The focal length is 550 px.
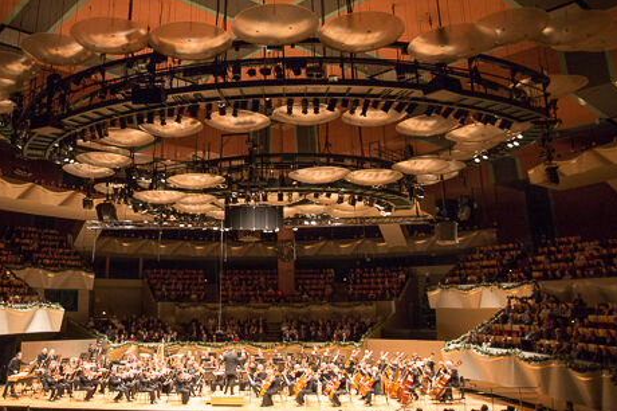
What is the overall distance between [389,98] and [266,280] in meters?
22.7

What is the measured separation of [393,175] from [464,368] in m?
7.11

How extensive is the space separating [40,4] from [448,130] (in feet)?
29.1

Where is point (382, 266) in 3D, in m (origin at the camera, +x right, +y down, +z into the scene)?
(3.98, 3.30, 31.94)

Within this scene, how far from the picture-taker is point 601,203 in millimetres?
23037

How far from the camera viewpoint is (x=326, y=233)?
106 feet

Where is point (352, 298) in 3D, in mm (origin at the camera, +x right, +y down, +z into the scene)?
(2070, 4697, 29281)

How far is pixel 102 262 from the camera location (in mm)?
29117

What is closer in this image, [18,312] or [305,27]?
[305,27]

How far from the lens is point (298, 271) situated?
32.0m

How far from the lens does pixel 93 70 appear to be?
29.8 ft

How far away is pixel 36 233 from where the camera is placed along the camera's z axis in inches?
967

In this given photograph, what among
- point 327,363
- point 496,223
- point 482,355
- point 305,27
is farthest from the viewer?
point 496,223

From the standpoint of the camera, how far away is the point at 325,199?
18391 mm

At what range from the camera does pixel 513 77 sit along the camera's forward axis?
402 inches

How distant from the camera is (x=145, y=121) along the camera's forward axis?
389 inches

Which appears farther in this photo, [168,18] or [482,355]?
[482,355]

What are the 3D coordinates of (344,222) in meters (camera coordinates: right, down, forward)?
(1.43, 0.66, 24.45)

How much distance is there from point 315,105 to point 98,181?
10.7 meters

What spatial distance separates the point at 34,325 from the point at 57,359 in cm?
219

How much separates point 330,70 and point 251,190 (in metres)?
4.23

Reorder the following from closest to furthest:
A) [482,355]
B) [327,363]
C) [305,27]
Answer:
1. [305,27]
2. [482,355]
3. [327,363]

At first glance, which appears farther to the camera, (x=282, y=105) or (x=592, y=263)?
(x=592, y=263)
